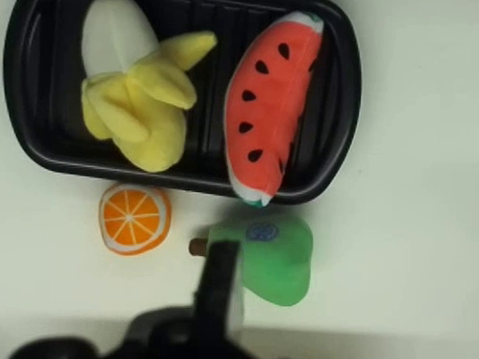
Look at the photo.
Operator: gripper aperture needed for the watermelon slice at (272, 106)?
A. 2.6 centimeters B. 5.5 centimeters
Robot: B
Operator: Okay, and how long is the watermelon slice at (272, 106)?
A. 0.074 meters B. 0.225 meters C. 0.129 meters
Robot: C
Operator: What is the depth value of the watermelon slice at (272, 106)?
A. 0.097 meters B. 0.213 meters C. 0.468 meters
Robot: C
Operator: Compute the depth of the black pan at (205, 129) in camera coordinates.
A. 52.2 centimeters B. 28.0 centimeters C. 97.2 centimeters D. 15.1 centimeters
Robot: A
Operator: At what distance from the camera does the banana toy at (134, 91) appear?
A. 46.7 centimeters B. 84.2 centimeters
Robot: A
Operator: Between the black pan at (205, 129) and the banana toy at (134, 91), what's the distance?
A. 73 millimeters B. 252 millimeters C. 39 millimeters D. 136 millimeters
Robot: A
